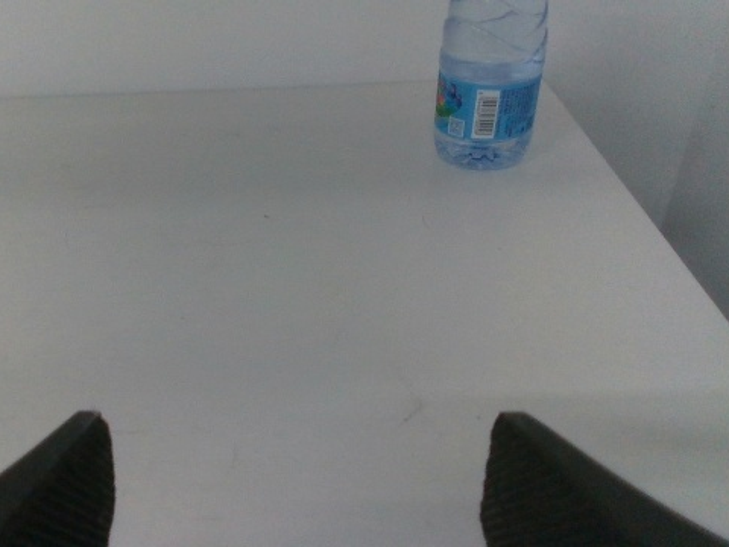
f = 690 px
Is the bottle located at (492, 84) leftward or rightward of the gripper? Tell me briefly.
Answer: Should be right.
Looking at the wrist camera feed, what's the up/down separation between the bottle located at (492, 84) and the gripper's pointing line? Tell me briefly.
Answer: You need 1.2 inches up.
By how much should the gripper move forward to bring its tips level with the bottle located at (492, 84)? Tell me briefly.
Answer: Close to 13.8 inches.
